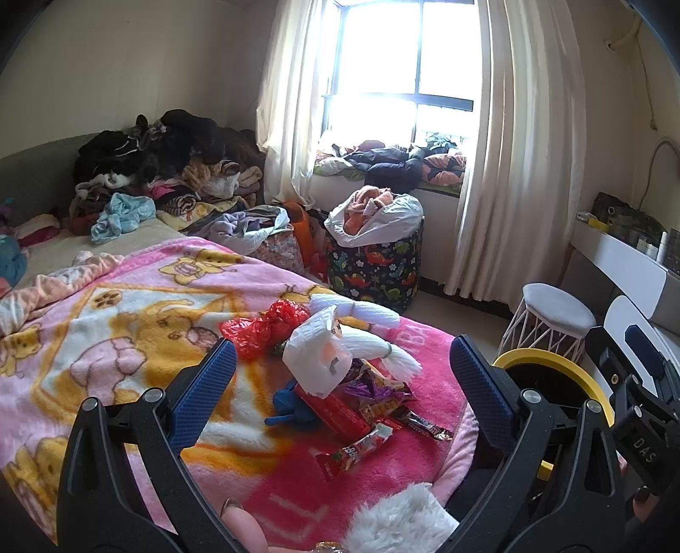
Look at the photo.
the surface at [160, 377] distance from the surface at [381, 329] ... 14.6 inches
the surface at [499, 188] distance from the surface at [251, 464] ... 56.8 inches
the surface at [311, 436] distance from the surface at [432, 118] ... 94.8 inches
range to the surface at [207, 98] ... 74.1 inches
